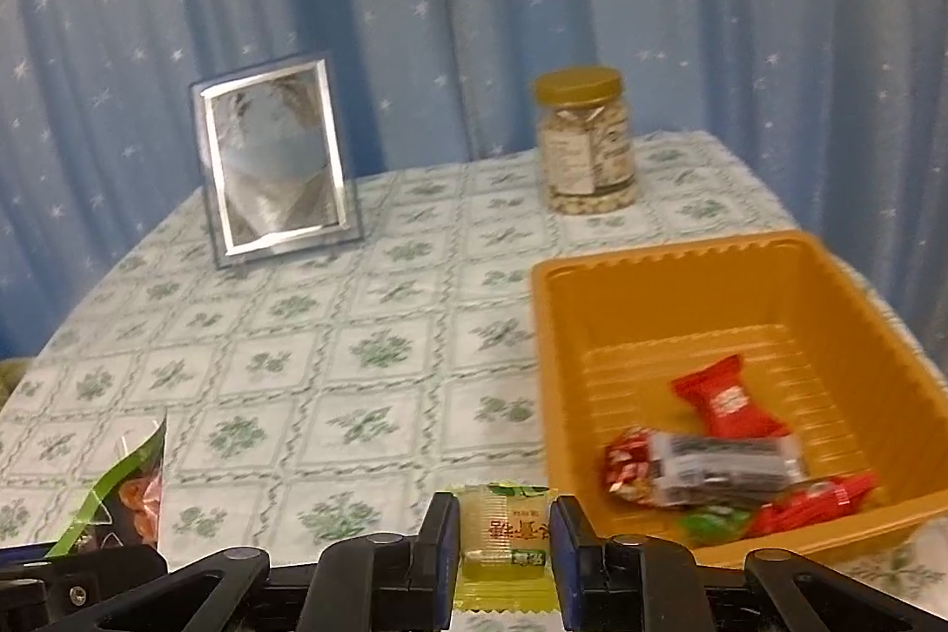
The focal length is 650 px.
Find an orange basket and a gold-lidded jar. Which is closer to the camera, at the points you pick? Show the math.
Orange basket: at (634, 320), depth ≈ 46.7 cm
Gold-lidded jar: at (585, 120), depth ≈ 61.8 cm
Comparison: 46.7 < 61.8
Closer: orange basket
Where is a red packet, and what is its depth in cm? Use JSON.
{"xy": [716, 391], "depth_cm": 37.2}
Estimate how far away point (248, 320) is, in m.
0.591
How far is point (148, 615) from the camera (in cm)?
7.2
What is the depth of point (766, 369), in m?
0.428
